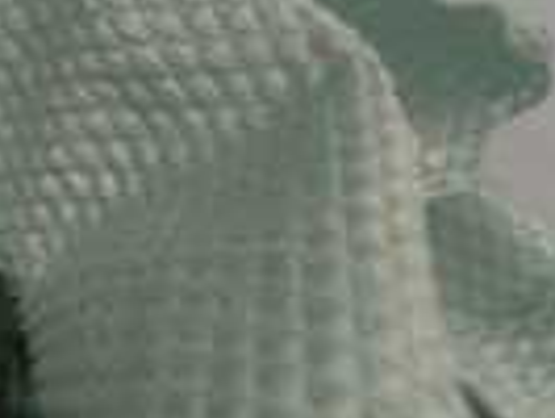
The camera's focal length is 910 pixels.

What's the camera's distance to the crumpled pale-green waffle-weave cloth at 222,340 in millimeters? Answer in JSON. {"answer_mm": 71}
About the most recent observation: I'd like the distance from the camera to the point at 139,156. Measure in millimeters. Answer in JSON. {"answer_mm": 90}
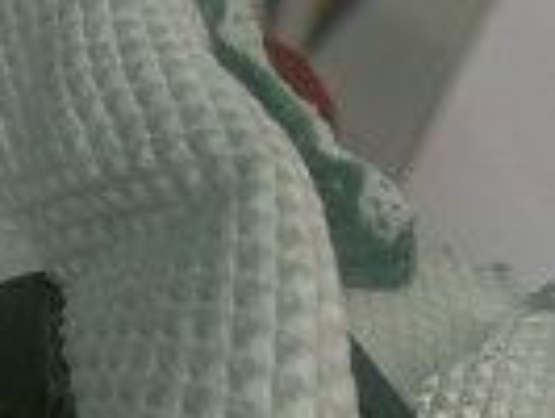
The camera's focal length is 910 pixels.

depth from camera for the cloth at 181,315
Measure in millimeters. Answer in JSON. {"answer_mm": 81}
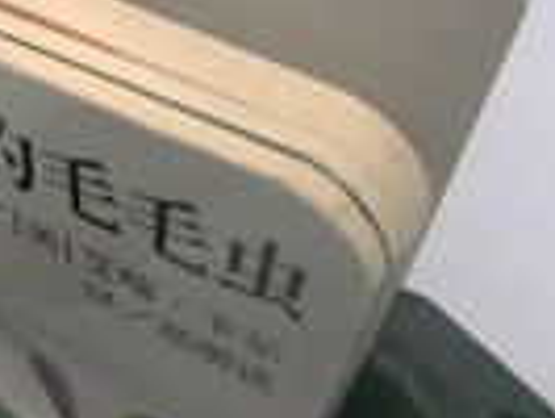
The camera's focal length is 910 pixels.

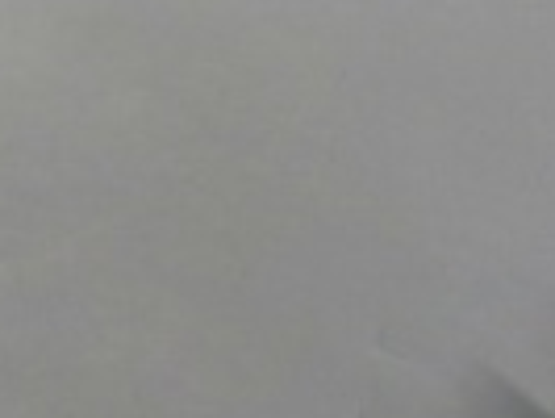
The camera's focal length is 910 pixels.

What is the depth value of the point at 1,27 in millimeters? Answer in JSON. {"answer_mm": 124}
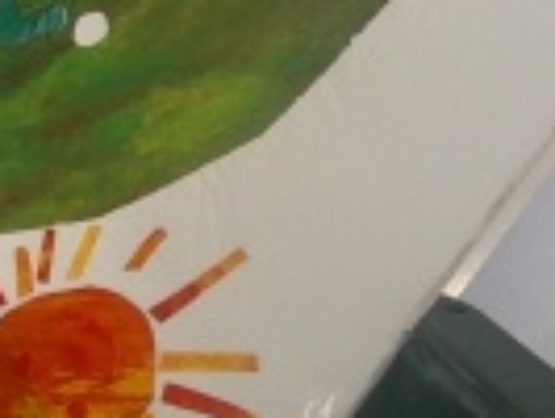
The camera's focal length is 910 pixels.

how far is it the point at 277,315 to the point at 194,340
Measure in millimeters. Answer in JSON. {"answer_mm": 9}
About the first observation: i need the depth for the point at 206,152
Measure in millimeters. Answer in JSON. {"answer_mm": 89}
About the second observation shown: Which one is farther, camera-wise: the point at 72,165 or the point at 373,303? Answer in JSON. {"answer": "point at 373,303"}
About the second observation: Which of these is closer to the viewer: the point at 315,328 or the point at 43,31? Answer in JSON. {"answer": "point at 315,328"}
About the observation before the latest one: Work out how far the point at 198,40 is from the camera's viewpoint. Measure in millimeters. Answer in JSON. {"answer_mm": 130}
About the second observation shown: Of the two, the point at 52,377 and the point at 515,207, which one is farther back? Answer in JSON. {"answer": "point at 515,207"}
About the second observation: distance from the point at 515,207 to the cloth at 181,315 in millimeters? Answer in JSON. {"answer_mm": 148}
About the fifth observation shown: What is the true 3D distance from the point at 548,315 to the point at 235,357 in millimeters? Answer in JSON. {"answer_mm": 77}
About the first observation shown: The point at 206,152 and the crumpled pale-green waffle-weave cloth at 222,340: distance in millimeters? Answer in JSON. {"answer_mm": 24}
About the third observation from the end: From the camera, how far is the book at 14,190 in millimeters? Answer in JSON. {"answer_mm": 77}
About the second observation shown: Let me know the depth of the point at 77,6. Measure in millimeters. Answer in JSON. {"answer_mm": 114}
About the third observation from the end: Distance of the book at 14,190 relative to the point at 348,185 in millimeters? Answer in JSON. {"answer_mm": 30}
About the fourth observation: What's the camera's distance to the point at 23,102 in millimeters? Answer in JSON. {"answer_mm": 118}
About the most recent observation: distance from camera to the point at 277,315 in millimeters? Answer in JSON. {"answer_mm": 92}
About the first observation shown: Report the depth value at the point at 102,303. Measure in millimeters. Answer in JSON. {"answer_mm": 81}
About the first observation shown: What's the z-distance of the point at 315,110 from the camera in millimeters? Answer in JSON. {"answer_mm": 86}
